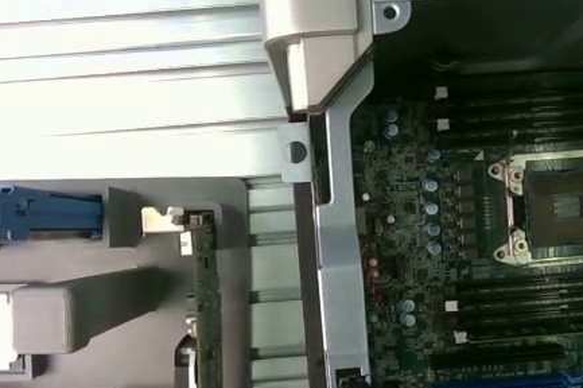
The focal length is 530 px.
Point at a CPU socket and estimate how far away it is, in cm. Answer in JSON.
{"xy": [564, 196], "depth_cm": 35.1}
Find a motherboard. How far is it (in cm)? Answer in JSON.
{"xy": [564, 225], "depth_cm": 35.1}
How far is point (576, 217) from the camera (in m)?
0.351
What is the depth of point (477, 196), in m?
0.351
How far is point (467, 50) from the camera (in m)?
0.299
